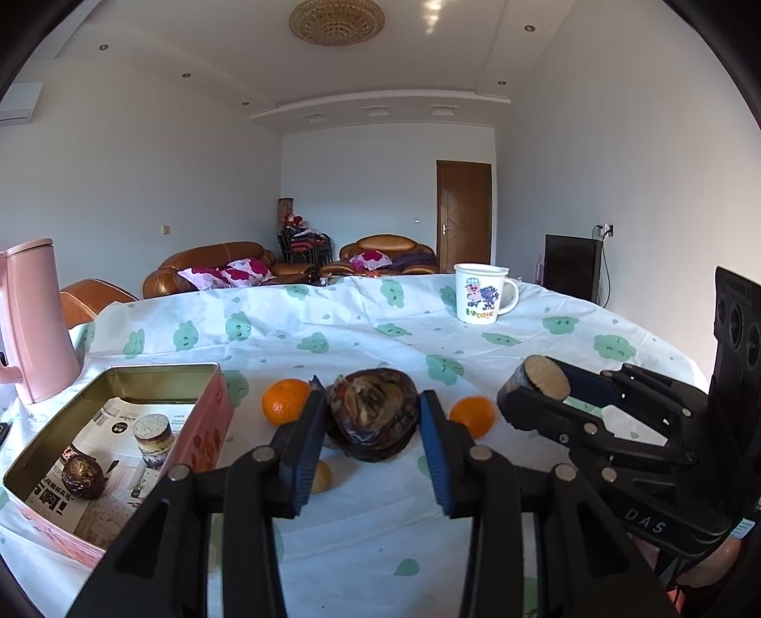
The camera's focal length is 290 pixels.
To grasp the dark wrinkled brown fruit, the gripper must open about 4cm.
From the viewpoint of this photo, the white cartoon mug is 46cm away.
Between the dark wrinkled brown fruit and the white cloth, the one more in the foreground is the dark wrinkled brown fruit.
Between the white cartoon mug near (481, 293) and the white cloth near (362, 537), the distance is 42cm.
